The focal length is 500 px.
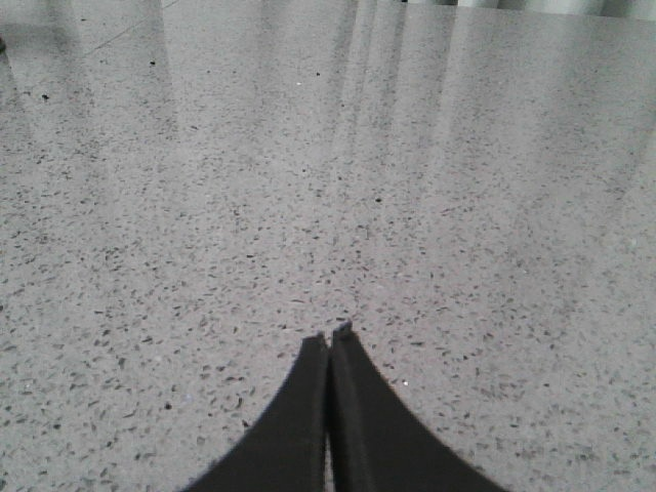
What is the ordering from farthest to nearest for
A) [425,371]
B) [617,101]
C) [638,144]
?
1. [617,101]
2. [638,144]
3. [425,371]

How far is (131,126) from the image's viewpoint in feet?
0.980

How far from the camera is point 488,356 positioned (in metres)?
0.172

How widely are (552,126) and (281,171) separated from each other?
0.182m

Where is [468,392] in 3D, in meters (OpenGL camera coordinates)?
(0.043, -0.050, -0.160)

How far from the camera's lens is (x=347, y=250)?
0.214 m

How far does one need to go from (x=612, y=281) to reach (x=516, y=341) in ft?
0.196

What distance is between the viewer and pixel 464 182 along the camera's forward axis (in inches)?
10.32

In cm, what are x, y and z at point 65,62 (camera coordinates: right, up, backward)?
(-20.0, 13.0, -37.9)

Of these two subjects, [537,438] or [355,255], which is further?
[355,255]

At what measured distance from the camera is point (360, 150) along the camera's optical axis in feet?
0.940

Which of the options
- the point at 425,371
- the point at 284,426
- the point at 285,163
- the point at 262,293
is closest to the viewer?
the point at 284,426

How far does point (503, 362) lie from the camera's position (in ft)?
0.557

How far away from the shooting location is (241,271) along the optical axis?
20.1cm

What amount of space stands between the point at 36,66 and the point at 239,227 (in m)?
0.256

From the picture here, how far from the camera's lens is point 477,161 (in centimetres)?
28.1

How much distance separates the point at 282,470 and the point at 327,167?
0.705 ft

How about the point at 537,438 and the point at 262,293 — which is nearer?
the point at 537,438

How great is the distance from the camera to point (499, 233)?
228 mm

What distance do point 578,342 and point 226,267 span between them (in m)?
0.134

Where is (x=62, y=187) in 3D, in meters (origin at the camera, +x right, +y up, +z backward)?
(-0.130, 0.023, -0.243)

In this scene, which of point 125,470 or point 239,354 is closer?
point 125,470

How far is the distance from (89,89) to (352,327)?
26.8cm
